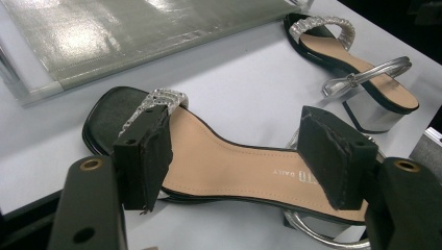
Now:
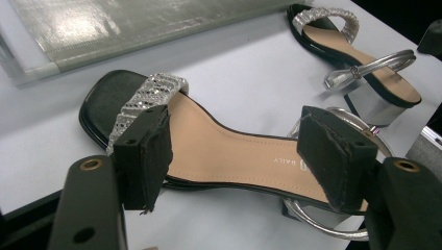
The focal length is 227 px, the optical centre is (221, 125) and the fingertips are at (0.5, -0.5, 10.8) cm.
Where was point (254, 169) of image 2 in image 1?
[254, 183]
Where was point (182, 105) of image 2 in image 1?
[183, 119]
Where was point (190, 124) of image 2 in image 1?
[190, 138]
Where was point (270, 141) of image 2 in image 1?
[269, 152]
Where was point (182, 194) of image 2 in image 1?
[183, 208]
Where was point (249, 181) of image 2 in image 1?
[249, 194]
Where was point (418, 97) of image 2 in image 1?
[416, 103]
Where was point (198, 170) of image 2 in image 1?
[199, 184]
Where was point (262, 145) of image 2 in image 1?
[261, 157]
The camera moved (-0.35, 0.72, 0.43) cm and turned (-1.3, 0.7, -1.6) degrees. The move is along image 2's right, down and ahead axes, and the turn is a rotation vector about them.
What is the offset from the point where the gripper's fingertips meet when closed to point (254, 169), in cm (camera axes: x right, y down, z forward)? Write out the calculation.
In image 1: (254, 183)
Lens distortion: small
Corrected for the turn = (254, 183) rotated by (1.3, -0.7, 1.6) degrees = (249, 178)
Parallax in y = 178 - 169 = 9 px, too small to triangulate
Depth ~ 17.2 cm
Right of the camera = (x - centre x) * depth / focal length = (254 - 221) * 17.2 / 227 = 2.5 cm
Down from the camera = (y - centre y) * depth / focal length = (169 - 125) * 17.2 / 227 = 3.3 cm
Offset = (right, down, depth) - fingertips = (2.5, 3.3, 17.2) - (0.5, -0.5, 10.8) = (2.0, 3.8, 6.4) cm
Would closing now pinch that exact spot? no
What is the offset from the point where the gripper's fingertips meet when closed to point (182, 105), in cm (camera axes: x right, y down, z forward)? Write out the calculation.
In image 1: (183, 119)
Lens distortion: small
Corrected for the turn = (183, 119) rotated by (1.3, -0.7, 1.6) degrees = (180, 113)
Parallax in y = 113 - 105 = 8 px, too small to triangulate
Depth ~ 20.5 cm
Right of the camera = (x - centre x) * depth / focal length = (182 - 221) * 20.5 / 227 = -3.5 cm
Down from the camera = (y - centre y) * depth / focal length = (105 - 125) * 20.5 / 227 = -1.8 cm
Offset = (right, down, depth) - fingertips = (-3.5, -1.8, 20.5) - (0.5, -0.5, 10.8) = (-4.0, -1.3, 9.7) cm
Would closing now pinch that exact spot? no
